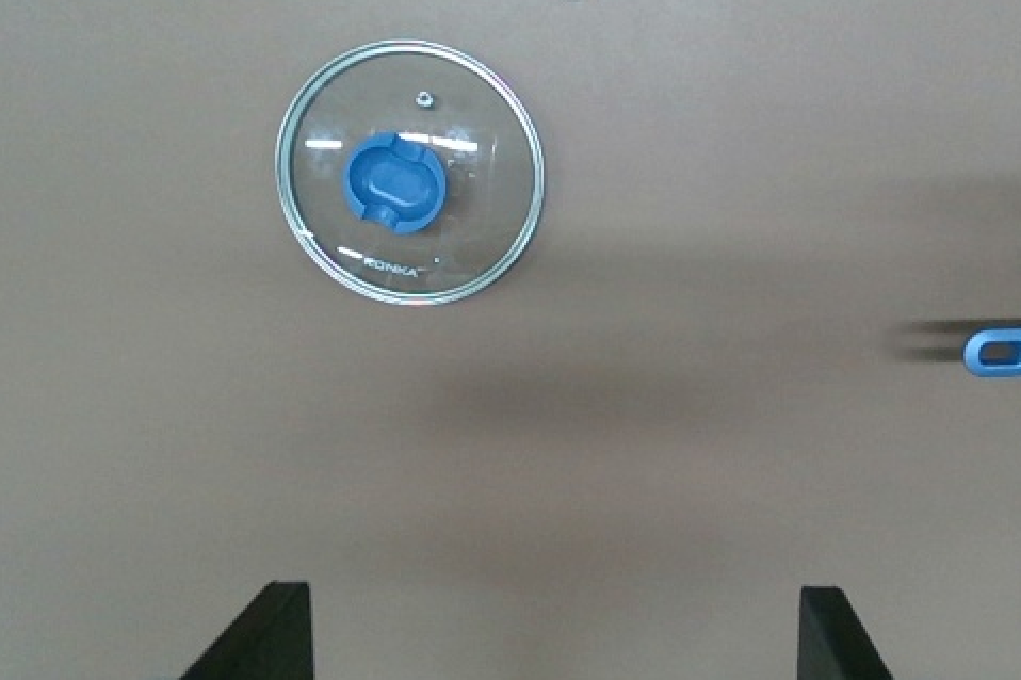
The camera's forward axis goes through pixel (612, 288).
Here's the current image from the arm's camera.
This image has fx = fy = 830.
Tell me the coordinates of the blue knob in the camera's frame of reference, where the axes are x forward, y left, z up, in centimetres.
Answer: (49.2, 12.9, 6.8)
